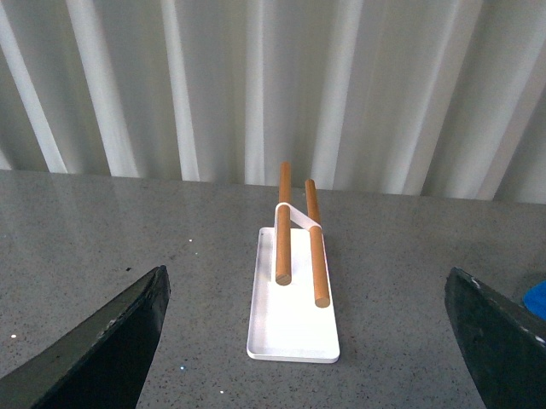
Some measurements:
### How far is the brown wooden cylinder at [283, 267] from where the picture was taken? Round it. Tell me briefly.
The brown wooden cylinder at [283, 267] sits 32 centimeters from the camera.

